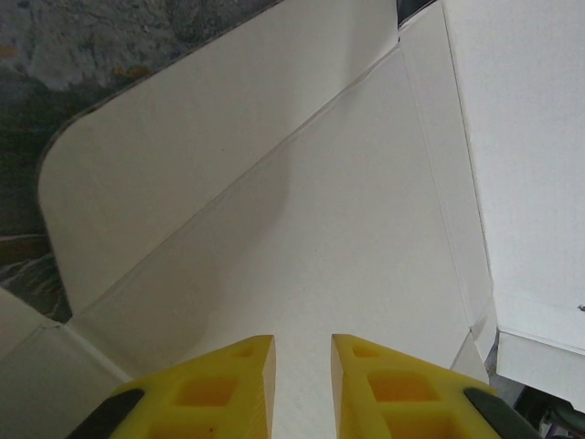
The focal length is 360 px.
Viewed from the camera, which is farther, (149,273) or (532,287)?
(532,287)

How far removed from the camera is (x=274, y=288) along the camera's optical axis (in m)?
0.12

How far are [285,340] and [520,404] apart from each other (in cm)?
38.7

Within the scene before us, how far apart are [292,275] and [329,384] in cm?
5.3

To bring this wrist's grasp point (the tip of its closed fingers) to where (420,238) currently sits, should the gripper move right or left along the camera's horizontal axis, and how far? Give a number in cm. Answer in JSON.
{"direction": "right", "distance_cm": 5.8}

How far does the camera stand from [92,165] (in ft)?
0.25

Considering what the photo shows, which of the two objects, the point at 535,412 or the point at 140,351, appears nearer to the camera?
the point at 140,351

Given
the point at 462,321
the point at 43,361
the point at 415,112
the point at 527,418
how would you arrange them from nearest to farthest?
the point at 43,361 < the point at 415,112 < the point at 462,321 < the point at 527,418

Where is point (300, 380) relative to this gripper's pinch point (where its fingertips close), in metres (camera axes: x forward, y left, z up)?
(0.035, 0.000, -0.022)

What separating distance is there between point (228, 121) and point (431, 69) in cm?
10.9

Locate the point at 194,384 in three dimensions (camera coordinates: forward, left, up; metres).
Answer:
(0.070, 0.020, -0.032)

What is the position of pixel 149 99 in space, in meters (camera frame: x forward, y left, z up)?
(0.081, 0.033, 0.027)

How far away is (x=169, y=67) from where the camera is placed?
0.08 metres

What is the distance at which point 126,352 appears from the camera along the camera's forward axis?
0.280 feet

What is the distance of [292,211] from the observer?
11.5cm

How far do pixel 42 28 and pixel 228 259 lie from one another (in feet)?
0.21

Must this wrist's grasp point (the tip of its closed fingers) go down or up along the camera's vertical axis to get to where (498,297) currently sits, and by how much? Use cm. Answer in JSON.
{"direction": "down", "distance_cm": 2.2}

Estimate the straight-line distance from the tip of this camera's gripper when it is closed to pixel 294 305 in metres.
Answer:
0.03

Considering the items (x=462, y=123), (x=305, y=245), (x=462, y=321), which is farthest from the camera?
(x=462, y=321)

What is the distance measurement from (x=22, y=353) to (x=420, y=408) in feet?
0.25

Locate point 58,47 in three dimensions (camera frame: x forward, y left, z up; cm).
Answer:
(6.8, 4.6, 3.3)

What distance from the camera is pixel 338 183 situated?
128mm

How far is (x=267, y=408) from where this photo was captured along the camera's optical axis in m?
0.08

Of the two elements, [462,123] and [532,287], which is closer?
[462,123]

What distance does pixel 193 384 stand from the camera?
2.74 inches

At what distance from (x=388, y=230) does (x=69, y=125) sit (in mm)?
120

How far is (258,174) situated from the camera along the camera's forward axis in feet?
0.34
